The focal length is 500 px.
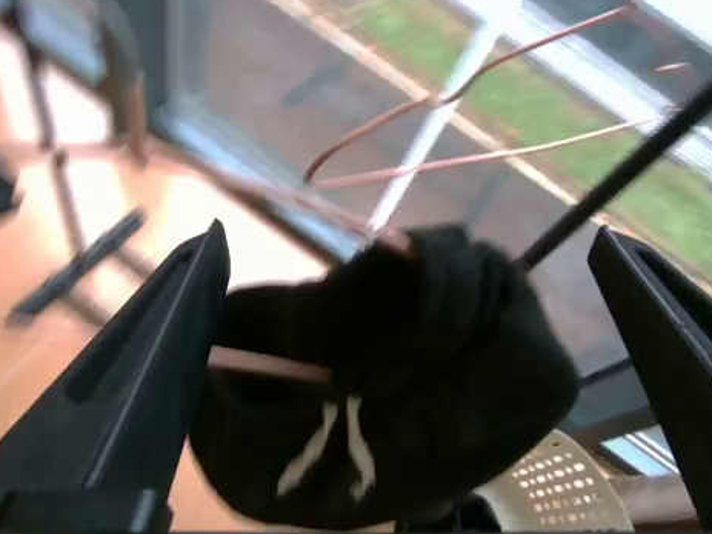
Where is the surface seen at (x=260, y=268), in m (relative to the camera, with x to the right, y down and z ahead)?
(-0.264, 0.004, 1.371)

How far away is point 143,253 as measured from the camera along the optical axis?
1.292 meters

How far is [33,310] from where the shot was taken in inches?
44.38

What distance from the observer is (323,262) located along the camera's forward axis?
1.450 m

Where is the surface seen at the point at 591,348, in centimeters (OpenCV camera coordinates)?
(60.4, 21.0, 126.1)

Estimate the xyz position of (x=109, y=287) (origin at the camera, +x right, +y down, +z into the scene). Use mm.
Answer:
(-600, 48, 1222)

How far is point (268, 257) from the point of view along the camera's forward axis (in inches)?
54.98

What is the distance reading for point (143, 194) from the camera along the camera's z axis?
1383mm

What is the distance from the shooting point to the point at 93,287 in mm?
1212

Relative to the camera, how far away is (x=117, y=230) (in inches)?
50.73

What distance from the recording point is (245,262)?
136.8 cm

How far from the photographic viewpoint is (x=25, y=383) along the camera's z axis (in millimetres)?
1030
